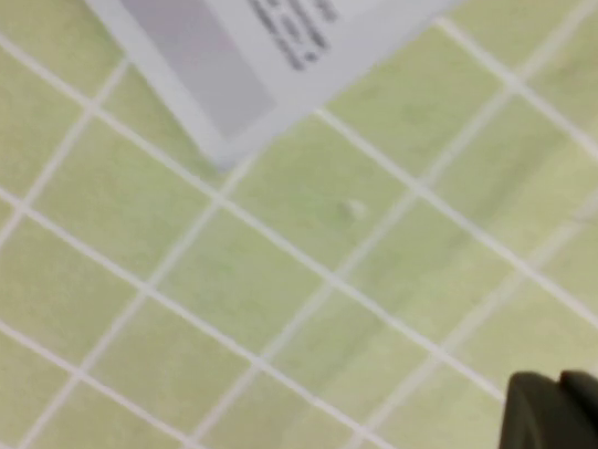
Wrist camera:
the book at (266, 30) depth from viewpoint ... 20.2 cm
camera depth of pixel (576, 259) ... 22.7 cm
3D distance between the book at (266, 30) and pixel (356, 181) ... 5.5 cm
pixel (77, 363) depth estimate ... 23.7 cm
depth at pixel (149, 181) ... 21.8 cm
